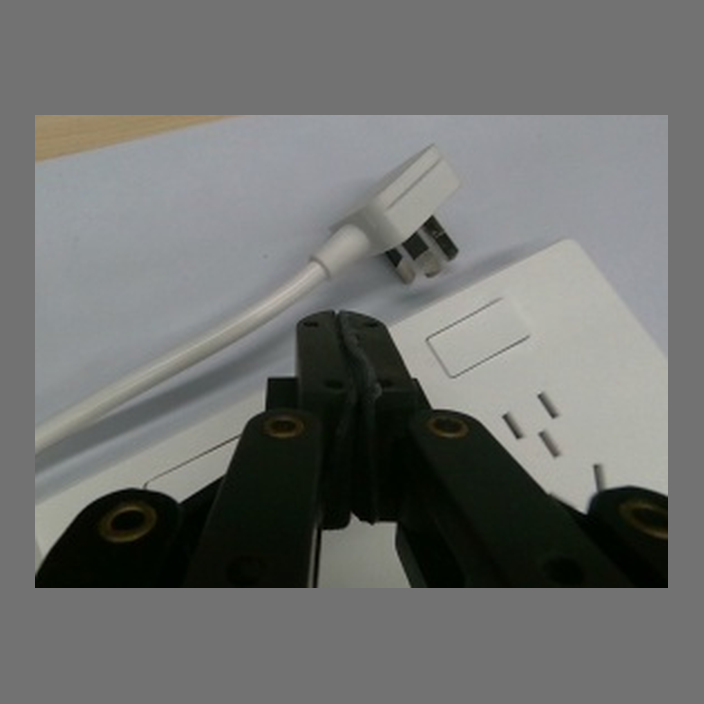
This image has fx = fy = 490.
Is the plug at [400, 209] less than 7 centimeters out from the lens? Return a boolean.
False
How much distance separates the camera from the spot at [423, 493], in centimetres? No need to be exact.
7 centimeters.
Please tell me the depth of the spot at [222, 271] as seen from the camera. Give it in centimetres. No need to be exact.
17 centimeters.
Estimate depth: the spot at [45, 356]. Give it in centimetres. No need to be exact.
15 centimeters.
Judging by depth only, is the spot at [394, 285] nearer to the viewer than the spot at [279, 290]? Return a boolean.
False
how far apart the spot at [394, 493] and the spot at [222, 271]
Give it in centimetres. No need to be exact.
12 centimeters.
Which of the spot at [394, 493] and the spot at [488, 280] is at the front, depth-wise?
The spot at [394, 493].
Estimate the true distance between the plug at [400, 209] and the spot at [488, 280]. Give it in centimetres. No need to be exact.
4 centimeters.
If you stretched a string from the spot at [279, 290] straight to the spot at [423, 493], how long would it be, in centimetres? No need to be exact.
9 centimeters.
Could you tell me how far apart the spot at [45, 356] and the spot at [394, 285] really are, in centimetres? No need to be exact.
12 centimeters.
